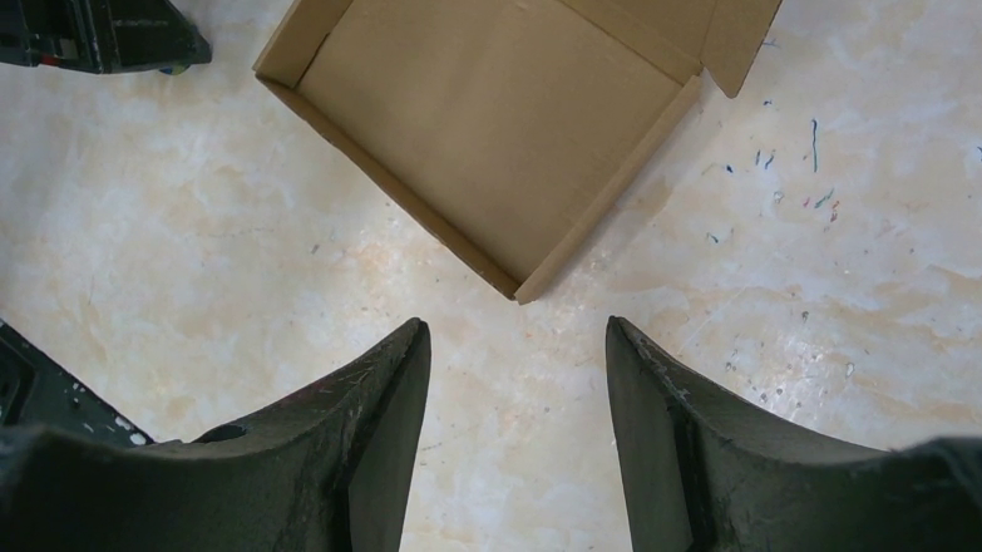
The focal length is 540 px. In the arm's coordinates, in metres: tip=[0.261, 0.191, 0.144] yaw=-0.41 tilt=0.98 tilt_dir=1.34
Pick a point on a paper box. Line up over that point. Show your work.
Paper box: pixel (502, 113)
Where the gripper would land: (590, 316)
Offset right in the picture ≈ -0.045 m
Offset up in the picture ≈ 0.107 m
Picture right, in the arm's axes = (cos(yaw), sin(yaw)) = (cos(-0.41), sin(-0.41)) = (0.917, -0.399)
Picture up, in the arm's axes = (-sin(yaw), cos(yaw)) = (0.399, 0.917)
Move = offset right × picture right + offset up × picture up = -0.045 × (0.917, -0.399) + 0.107 × (0.399, 0.917) = (0.001, 0.116) m
Goal = tip + move = (0.261, 0.191) + (0.001, 0.116) = (0.262, 0.307) m
Length of the move = √(0.001² + 0.116²) = 0.116 m
Lined up before the move (within 0.02 m)? 0.116 ≥ 0.02, so no
